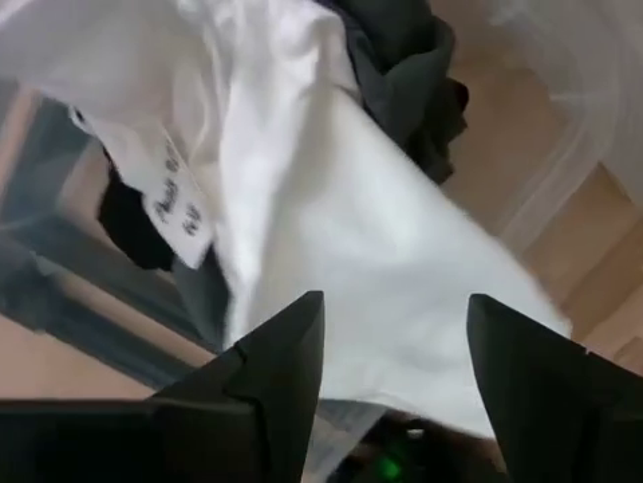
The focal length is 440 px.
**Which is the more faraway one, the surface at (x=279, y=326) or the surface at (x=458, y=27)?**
surface at (x=458, y=27)

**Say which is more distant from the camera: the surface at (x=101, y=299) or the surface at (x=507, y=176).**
surface at (x=101, y=299)

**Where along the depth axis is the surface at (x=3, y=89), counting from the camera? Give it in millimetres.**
271

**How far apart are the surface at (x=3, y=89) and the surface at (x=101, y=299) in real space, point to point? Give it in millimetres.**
142

